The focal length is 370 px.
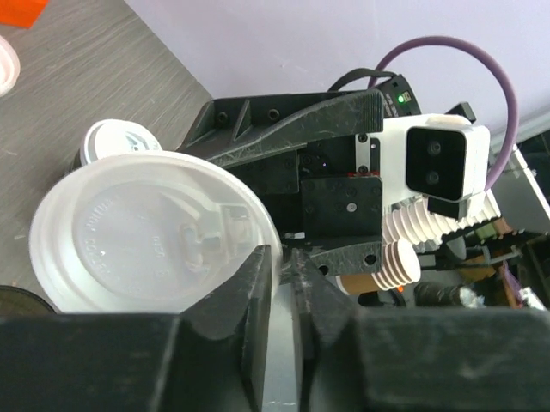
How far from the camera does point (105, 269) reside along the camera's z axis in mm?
158

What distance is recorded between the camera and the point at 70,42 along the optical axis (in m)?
0.520

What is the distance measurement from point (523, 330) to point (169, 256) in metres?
0.144

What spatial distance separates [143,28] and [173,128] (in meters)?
0.201

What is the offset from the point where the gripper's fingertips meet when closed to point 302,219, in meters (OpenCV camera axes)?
(0.017, -0.010, 0.093)

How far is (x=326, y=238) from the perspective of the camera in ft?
0.781

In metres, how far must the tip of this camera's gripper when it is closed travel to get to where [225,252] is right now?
0.024

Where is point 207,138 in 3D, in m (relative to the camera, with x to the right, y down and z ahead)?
(-0.035, -0.035, 0.196)

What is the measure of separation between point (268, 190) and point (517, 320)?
199mm

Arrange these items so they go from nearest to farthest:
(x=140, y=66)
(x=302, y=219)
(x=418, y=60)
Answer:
1. (x=302, y=219)
2. (x=140, y=66)
3. (x=418, y=60)

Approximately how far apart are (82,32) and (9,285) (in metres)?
0.383

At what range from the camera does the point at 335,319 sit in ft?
0.248

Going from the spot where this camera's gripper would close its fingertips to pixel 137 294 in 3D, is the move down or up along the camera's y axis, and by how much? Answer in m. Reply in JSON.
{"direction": "down", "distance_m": 0.020}

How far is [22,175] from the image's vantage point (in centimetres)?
40.1

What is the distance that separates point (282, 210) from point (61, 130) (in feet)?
1.150

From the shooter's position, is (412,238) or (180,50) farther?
(412,238)

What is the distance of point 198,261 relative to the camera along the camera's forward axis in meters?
0.159

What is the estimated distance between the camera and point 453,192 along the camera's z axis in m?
0.212

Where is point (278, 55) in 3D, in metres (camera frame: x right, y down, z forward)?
(0.006, -0.279, 0.688)

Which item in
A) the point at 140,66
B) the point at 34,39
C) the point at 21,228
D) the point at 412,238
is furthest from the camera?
the point at 412,238

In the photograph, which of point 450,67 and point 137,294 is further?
point 450,67

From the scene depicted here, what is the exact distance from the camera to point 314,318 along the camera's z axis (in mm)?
75

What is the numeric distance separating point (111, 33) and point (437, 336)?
0.683 meters

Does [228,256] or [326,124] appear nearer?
[228,256]

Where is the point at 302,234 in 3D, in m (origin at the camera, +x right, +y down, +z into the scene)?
(0.020, 0.021, 0.267)

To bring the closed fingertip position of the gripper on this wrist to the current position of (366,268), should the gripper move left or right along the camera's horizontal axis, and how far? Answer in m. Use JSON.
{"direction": "right", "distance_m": 0.055}

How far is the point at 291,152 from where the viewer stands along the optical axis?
22.1cm
